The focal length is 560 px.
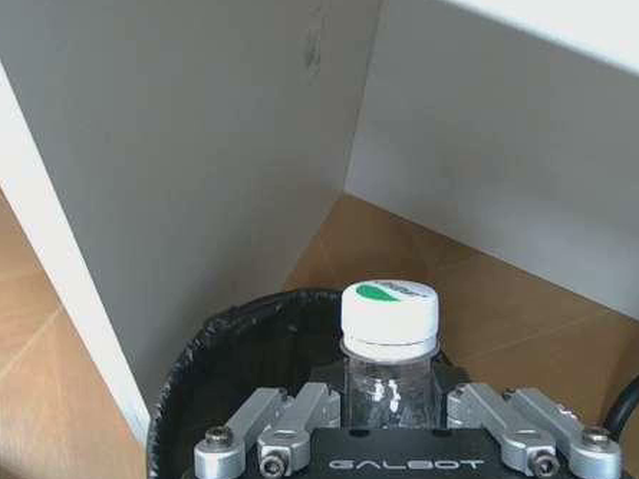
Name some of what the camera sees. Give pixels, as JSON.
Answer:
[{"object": "white cap", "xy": [389, 320]}, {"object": "black-lined bin", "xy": [214, 390]}]

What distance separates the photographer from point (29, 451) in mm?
645

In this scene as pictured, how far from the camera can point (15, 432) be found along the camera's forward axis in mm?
655

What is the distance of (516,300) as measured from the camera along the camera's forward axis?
82.3 cm

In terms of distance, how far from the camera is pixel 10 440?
0.649 meters

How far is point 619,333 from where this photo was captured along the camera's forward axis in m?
0.770
